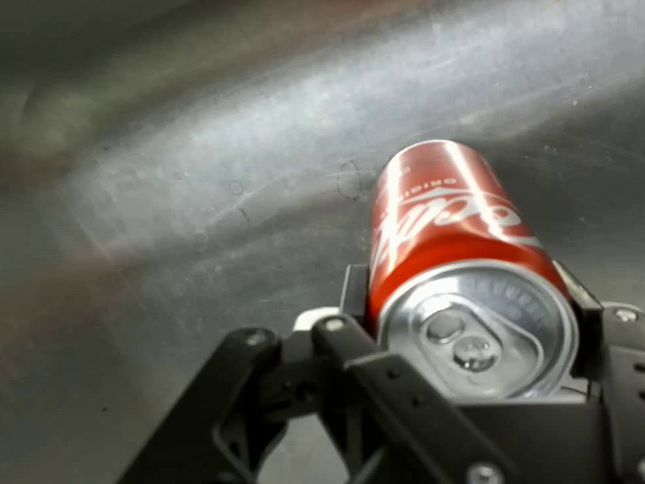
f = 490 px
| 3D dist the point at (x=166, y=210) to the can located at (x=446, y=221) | 0.15 m. |
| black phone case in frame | NO. |
